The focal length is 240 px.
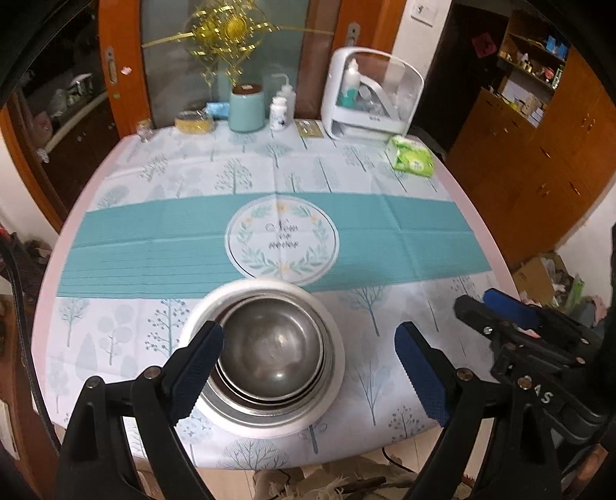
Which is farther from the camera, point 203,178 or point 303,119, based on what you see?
point 303,119

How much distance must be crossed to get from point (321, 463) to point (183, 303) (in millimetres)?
308

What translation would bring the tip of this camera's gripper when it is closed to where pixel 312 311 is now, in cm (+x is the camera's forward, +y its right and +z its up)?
(19.9, 0.8, -3.7)

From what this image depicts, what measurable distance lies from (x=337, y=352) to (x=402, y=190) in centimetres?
43.9

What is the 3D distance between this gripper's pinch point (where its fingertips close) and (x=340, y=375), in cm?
20.1

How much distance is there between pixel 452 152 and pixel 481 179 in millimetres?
477

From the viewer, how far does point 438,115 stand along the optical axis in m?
2.377

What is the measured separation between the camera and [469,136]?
1583mm

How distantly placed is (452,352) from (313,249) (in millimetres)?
311

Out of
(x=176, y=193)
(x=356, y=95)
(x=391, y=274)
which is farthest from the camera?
(x=356, y=95)

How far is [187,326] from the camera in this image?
0.950 feet

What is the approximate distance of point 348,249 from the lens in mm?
422

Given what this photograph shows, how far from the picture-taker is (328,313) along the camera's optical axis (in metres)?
0.332

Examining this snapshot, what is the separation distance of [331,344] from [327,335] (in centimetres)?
1.4

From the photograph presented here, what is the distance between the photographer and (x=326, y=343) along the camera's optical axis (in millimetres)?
300

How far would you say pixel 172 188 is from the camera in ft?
1.472

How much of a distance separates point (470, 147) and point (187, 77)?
222.9 centimetres

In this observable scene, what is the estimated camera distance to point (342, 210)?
0.473 m

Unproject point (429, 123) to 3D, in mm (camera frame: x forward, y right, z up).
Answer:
(2607, 1727, 1936)

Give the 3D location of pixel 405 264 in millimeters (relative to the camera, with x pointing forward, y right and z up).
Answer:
(423, 187, -7)

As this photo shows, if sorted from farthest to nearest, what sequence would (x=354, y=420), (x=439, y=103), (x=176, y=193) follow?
(x=439, y=103), (x=176, y=193), (x=354, y=420)

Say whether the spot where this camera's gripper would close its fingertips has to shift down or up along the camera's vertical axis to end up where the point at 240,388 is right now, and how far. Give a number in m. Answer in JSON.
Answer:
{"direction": "down", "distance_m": 0.093}

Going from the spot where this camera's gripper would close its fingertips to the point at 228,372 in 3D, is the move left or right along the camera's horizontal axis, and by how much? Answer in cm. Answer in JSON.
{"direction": "left", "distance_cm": 7.9}

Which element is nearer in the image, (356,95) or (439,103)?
(356,95)

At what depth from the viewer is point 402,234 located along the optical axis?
46.2cm

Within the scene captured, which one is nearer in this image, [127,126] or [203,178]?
[203,178]

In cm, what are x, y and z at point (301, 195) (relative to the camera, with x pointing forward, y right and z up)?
(48.0, -1.1, 13.4)
